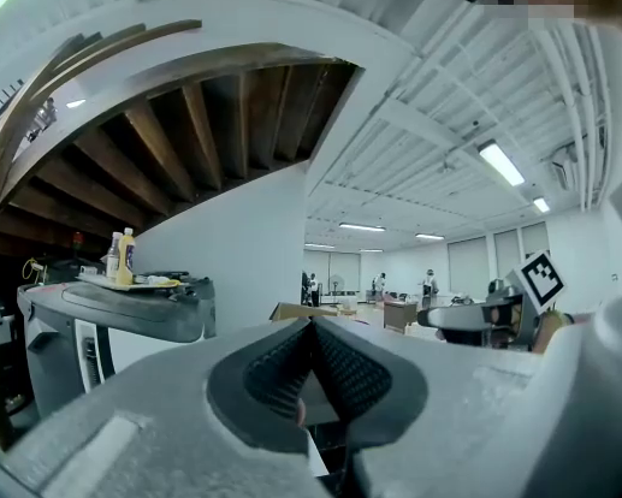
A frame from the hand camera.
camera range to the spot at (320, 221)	4484mm
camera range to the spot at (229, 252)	1686mm
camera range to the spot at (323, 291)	5451mm
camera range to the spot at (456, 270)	4668mm
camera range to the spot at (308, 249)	5345mm
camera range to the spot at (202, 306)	1120mm
